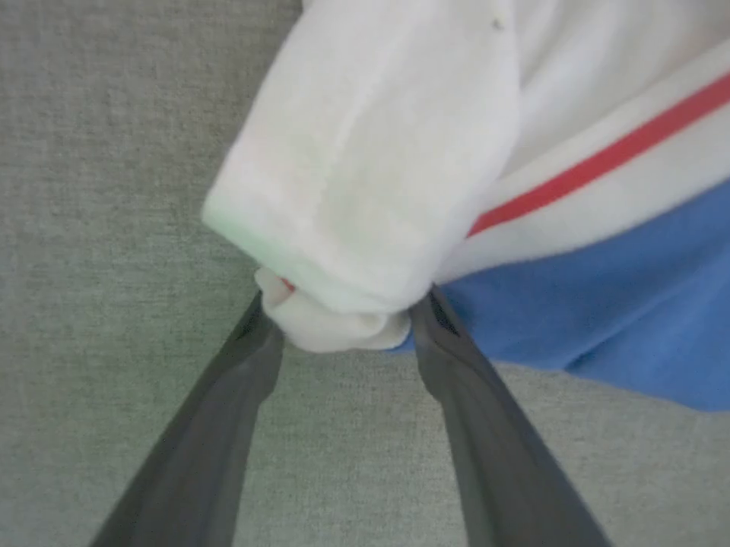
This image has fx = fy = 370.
In terms of distance from the camera, does the point at (x=334, y=414) exceed the point at (x=329, y=172)? (Y/N)

Y

The point at (x=152, y=295) to the bunched white sleeve at (x=373, y=152), how far, in cm? Reply in plain English.

Around 6.5 centimetres.

From this vantage point, how far off is the bunched white sleeve at (x=373, y=152), in cm? Reply in plain English.

Estimated at 7.6 centimetres.

Find the depth of the point at (x=58, y=362). (in cm) Reply in plain English.

Looks like 9.2 centimetres.

